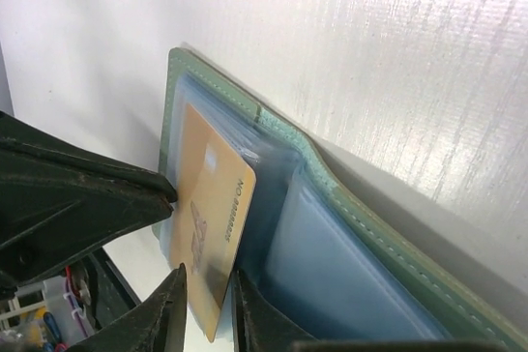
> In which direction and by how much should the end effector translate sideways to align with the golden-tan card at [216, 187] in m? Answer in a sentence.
Lining my fingers up with the golden-tan card at [216, 187] takes a sideways move of 0.003 m right.
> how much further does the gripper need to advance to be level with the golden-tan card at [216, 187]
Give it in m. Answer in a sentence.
The gripper's remaining advance to be level with the golden-tan card at [216, 187] is 0.021 m.
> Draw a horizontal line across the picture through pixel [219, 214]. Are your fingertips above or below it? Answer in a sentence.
The fingertips appear below pixel [219, 214] in the picture.
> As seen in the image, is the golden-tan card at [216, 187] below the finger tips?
No.
